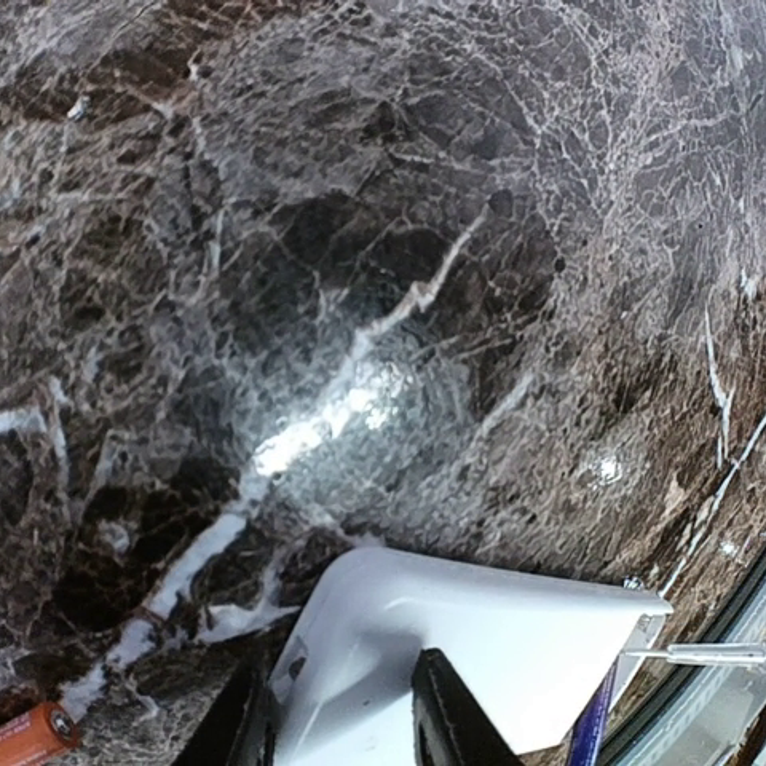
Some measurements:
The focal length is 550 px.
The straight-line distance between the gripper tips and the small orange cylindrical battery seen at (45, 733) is 56 mm.
